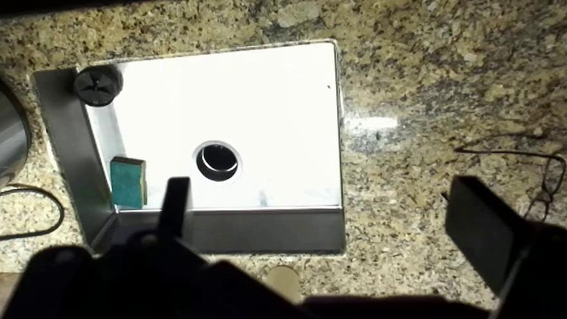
### how far apart point (67, 254) and the sink seen at (271, 110)
Use cm.
around 85.1 centimetres

### Please report the distance between the lens and point (365, 127). Use cm.
around 77.4 centimetres

### Let me know the depth of the sink seen at (271, 110). Use cm.
around 94.5 centimetres

### distance point (155, 193) and point (51, 101)
Use cm.
around 31.5 centimetres

### Camera-to-point (448, 15) range? Use cm.
around 68.9 centimetres

### Which would the camera see as farther away: point (155, 193) or point (51, 101)?
point (155, 193)

### What's the z-distance of point (67, 254) from the camera? Use cm.
around 10.2 centimetres

### Please report the distance between the lens and point (243, 251). Use cm.
around 92.4 centimetres

